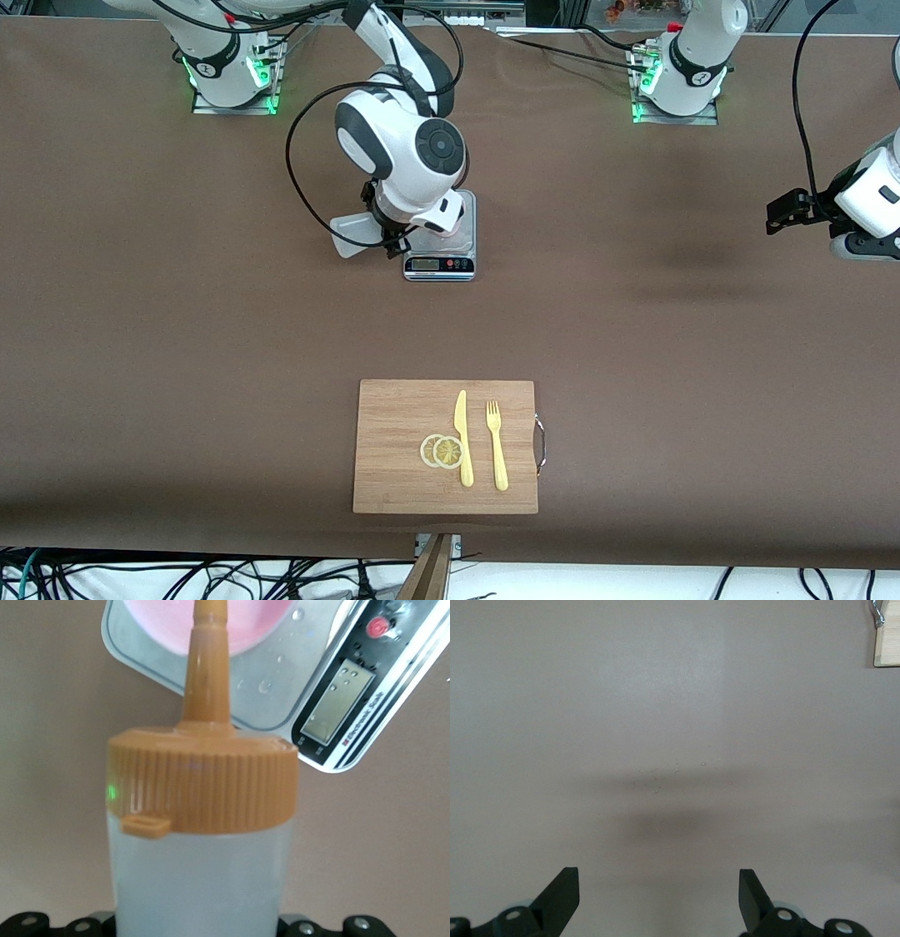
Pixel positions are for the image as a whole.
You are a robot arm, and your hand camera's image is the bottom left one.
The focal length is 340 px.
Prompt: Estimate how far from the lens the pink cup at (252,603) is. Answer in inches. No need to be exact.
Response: 7 in

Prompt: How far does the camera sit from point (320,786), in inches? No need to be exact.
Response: 11 in

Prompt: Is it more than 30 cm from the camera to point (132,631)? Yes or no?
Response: No

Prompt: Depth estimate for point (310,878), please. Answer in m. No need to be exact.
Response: 0.30 m

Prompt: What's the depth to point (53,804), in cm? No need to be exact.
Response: 36 cm

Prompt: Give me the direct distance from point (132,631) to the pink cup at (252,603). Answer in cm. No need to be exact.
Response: 9 cm

